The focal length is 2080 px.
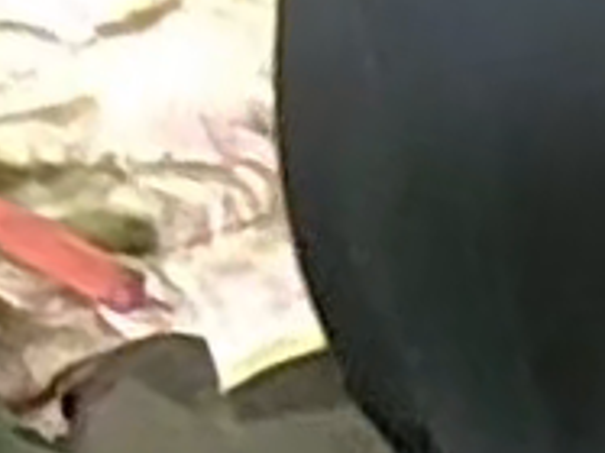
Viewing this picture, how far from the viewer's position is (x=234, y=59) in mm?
538

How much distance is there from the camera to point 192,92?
0.532 m

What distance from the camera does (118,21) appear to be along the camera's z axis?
546mm

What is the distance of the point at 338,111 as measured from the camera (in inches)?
15.71

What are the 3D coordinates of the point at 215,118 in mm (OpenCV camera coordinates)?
(-22, -28, 530)

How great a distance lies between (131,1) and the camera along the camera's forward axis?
549mm

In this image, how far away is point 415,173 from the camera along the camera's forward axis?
15.13 inches

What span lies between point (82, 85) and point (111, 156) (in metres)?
0.022

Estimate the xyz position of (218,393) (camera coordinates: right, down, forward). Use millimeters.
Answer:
(-21, 41, 517)

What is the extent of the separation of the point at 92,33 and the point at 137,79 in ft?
0.067

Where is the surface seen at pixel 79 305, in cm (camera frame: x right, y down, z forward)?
(-5.5, 2.0, 51.1)

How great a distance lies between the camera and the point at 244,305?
1.699ft

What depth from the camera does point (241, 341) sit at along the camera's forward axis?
1.691 feet

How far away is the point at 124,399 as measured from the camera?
20.20 inches
